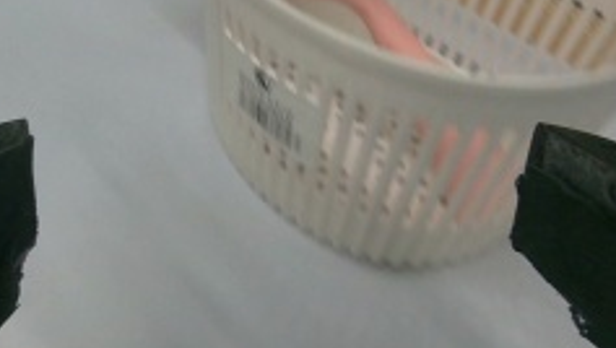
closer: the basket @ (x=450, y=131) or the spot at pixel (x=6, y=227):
spot at pixel (x=6, y=227)
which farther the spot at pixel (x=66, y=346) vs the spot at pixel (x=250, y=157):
spot at pixel (x=250, y=157)
